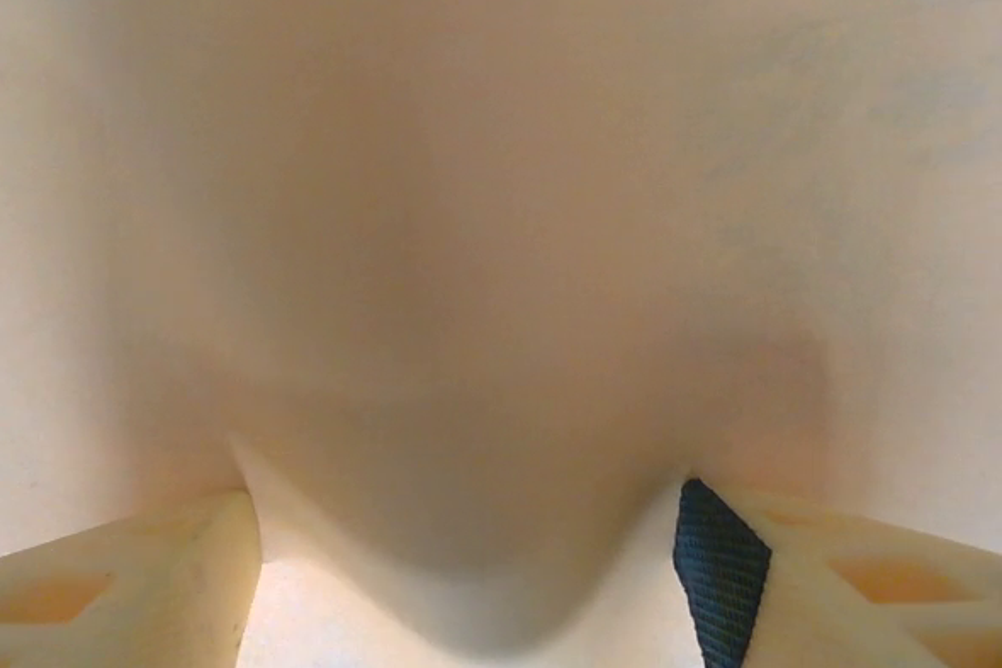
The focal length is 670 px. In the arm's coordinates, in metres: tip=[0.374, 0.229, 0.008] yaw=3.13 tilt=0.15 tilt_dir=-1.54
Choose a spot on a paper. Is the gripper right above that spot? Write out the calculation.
Paper: pixel (437, 204)
Where the gripper would land: (471, 515)
Error right in the picture ≈ -0.004 m
Error up in the picture ≈ 0.045 m
Picture right, in the arm's axes = (cos(yaw), sin(yaw)) = (cos(3.13), sin(3.13)) = (-1.000, 0.012)
Picture up, in the arm's axes = (-sin(yaw), cos(yaw)) = (-0.012, -1.000)
Move = error right × picture right + error up × picture up = -0.004 × (-1.000, 0.012) + 0.045 × (-0.012, -1.000) = (0.003, -0.045) m
Target = tip + move = (0.374, 0.229) + (0.003, -0.045) = (0.377, 0.184) m
Distance to move = √(0.003² + (-0.045)²) = 0.045 m
Lined up (within 0.02 m)? 0.045 ≥ 0.02, so no
